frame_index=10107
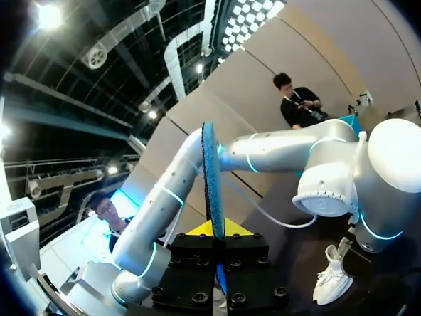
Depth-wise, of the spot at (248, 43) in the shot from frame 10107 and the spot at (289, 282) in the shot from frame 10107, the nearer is the spot at (289, 282) in the shot from frame 10107.
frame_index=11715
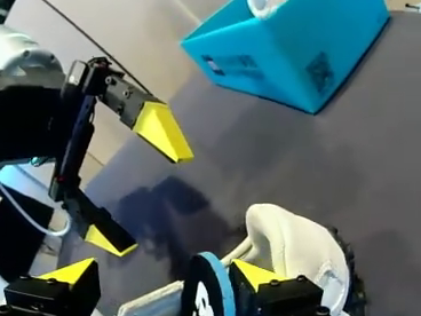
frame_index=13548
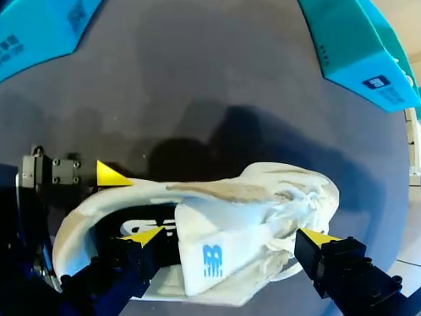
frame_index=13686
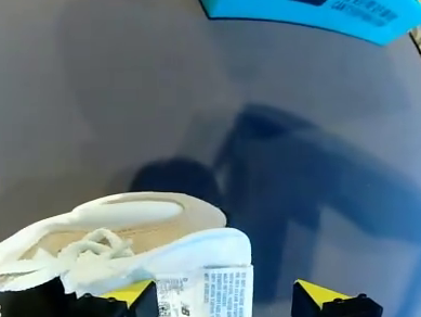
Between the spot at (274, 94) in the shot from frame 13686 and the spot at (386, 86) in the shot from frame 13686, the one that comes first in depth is the spot at (274, 94) in the shot from frame 13686.
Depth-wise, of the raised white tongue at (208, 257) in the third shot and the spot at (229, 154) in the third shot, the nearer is the raised white tongue at (208, 257) in the third shot.
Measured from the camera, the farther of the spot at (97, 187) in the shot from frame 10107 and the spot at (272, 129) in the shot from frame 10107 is the spot at (97, 187) in the shot from frame 10107.
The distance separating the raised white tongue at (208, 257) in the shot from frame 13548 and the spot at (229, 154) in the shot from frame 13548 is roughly 0.13 metres.
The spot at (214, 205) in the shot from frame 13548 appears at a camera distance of 0.10 metres.
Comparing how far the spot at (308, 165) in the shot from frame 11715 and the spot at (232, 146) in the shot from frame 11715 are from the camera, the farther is the spot at (232, 146) in the shot from frame 11715.
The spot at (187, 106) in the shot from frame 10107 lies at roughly 1.73 metres from the camera.
